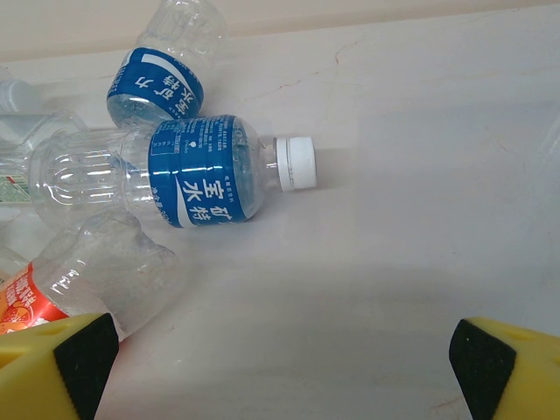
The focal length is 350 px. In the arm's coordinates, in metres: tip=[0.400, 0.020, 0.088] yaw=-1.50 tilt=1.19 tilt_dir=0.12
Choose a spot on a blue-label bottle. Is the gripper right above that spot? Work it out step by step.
Blue-label bottle: at (201, 171)
Going straight down, the gripper lands at: (303, 399)
Gap right in the image ≈ -0.044 m
Gap up in the image ≈ 0.094 m
Image right, in the arm's axes = (cos(yaw), sin(yaw)) = (cos(-1.50), sin(-1.50)) = (0.071, -0.997)
Image up, in the arm's axes = (-sin(yaw), cos(yaw)) = (0.997, 0.071)
Move = gap right × image right + gap up × image up = -0.044 × (0.071, -0.997) + 0.094 × (0.997, 0.071) = (0.091, 0.051) m
New position = tip + move = (0.400, 0.020) + (0.091, 0.051) = (0.491, 0.071) m
Distance to move = √(0.091² + 0.051²) = 0.104 m
Lined up (within 0.02 m)? 0.104 ≥ 0.02, so no
